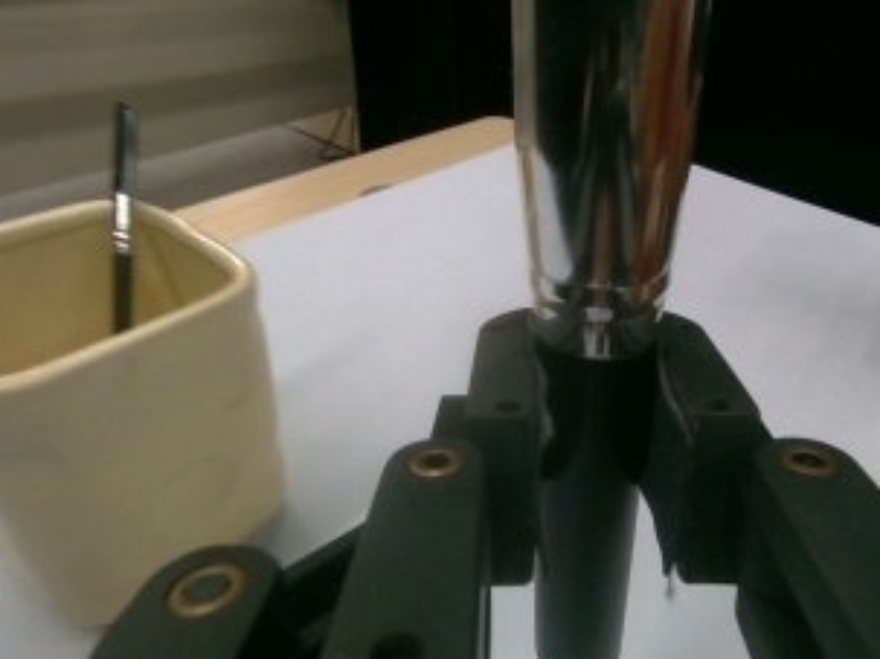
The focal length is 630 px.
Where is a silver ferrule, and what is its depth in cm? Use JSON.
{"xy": [608, 27], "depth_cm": 6.1}
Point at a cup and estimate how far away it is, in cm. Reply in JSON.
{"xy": [97, 431], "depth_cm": 16.1}
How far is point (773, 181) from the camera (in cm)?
103.7
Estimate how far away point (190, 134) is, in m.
1.520
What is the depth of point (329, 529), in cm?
24.6
